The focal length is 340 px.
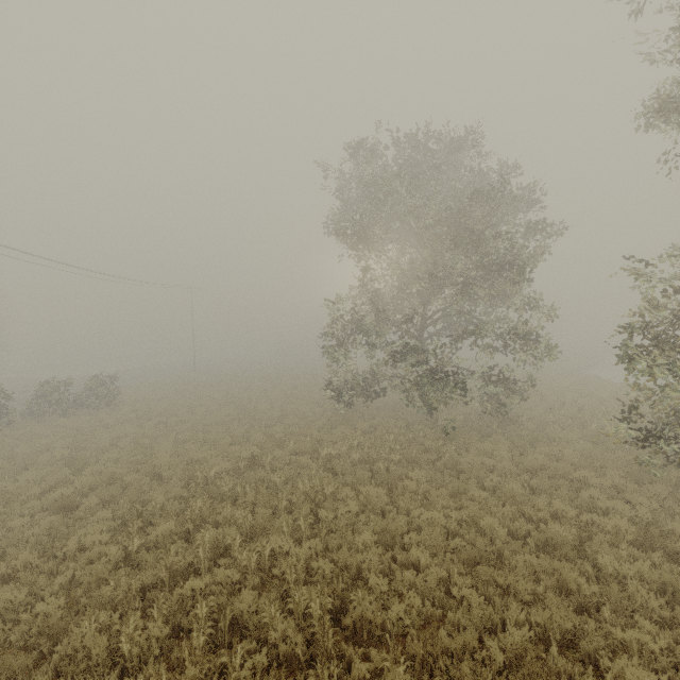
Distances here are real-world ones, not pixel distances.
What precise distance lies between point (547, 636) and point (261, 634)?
4.72m

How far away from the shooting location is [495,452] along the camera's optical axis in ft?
41.5

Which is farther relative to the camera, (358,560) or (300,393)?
(300,393)

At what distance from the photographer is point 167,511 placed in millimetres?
9797

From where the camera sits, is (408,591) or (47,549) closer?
(408,591)

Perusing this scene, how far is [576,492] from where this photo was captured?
34.1 feet

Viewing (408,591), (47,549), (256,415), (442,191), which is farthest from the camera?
(256,415)

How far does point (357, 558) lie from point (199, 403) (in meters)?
21.6

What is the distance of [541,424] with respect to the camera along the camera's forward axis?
16.5 metres

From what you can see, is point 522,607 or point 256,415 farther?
point 256,415

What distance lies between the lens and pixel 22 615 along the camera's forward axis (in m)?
5.96

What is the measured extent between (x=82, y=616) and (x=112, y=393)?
2366 centimetres

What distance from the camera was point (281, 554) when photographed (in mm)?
7699

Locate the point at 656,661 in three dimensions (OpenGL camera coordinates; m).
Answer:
(4.89, -4.97, -5.26)

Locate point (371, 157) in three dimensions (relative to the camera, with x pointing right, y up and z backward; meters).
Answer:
(1.38, 8.02, -14.96)

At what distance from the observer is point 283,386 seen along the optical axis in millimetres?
32750

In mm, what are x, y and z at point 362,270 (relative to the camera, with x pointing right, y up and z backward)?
(1095, 3336, -16297)

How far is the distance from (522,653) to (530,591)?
1274mm

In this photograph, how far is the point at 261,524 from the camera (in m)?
8.55

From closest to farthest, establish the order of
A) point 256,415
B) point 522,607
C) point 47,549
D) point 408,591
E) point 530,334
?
point 522,607, point 408,591, point 47,549, point 530,334, point 256,415

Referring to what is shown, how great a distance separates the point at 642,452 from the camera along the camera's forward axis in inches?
492

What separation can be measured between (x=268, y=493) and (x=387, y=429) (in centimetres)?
682
